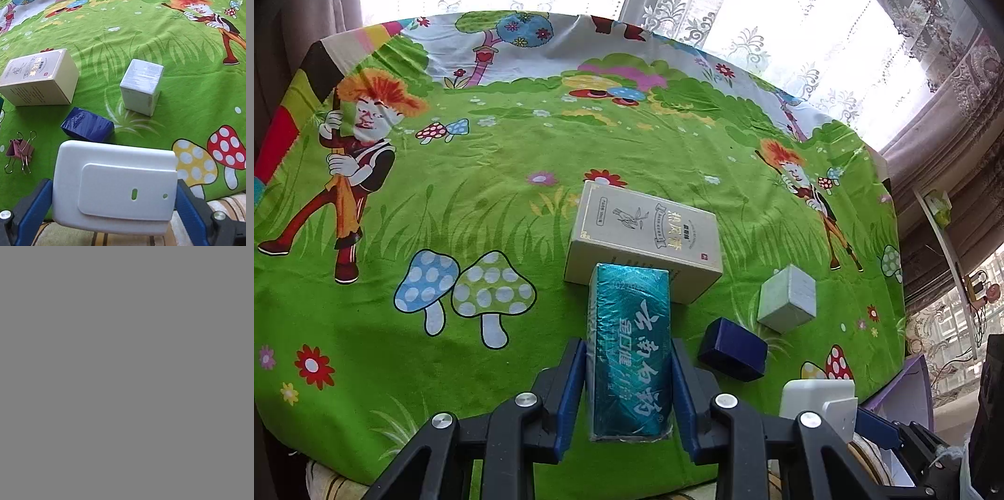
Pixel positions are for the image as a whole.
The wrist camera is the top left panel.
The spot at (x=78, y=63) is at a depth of 0.238 m.
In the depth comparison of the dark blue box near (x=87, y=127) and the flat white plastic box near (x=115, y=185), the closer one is the flat white plastic box.
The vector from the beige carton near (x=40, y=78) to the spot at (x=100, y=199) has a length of 0.141 m.
